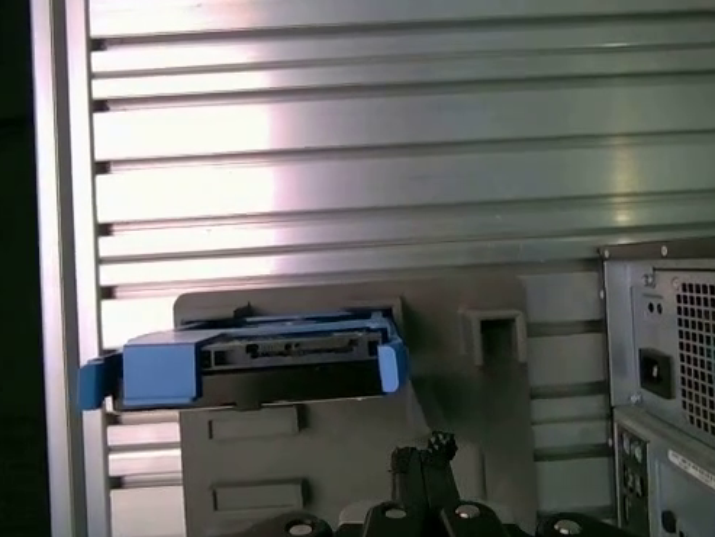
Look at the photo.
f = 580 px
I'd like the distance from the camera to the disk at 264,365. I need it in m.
0.212 meters

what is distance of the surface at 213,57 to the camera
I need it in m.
0.366 meters

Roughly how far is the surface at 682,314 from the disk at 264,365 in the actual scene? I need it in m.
0.216 meters

